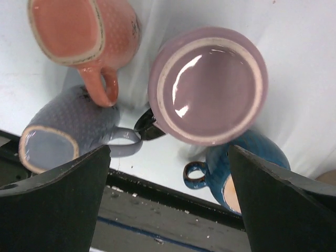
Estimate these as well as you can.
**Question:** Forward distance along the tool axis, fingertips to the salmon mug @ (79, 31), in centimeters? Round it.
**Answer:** About 4 cm.

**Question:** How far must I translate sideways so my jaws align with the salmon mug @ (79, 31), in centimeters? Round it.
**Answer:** Left: 5 cm.

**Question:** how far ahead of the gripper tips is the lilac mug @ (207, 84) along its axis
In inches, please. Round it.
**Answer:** About 1 in.

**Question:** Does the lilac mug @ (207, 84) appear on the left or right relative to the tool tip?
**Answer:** Right.

